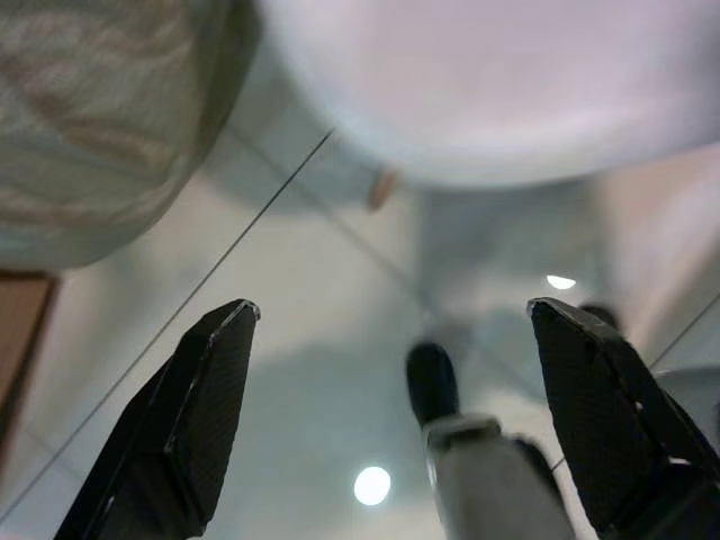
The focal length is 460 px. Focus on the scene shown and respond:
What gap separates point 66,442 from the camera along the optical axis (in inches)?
29.99

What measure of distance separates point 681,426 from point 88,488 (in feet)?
0.285

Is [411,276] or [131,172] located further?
[411,276]

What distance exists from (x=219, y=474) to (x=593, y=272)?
2.203ft

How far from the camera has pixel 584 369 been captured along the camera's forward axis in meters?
0.086

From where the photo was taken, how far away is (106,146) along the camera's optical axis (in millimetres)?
475

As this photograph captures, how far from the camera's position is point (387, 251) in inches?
26.63

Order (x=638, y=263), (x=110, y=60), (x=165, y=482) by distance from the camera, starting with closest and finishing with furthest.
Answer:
(x=165, y=482) → (x=110, y=60) → (x=638, y=263)

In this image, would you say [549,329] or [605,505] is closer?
[605,505]

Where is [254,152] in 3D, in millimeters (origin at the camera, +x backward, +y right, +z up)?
(-687, -164, 175)

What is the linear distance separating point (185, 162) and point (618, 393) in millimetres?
568

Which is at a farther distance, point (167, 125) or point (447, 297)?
point (447, 297)

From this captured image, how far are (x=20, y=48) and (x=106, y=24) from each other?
0.071 metres

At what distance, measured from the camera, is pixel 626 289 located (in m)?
0.654

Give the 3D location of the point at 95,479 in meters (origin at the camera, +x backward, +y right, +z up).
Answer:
(-0.063, -0.037, -0.029)

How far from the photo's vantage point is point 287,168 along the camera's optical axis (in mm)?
687

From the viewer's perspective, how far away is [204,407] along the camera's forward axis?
0.078m

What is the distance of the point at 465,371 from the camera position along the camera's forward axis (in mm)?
679

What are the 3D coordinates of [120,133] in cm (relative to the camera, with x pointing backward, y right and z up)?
(-47.2, -25.2, 14.0)

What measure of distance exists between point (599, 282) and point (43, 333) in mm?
869

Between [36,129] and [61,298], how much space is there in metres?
0.403

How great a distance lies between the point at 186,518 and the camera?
76 millimetres

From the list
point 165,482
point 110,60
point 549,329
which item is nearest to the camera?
point 165,482
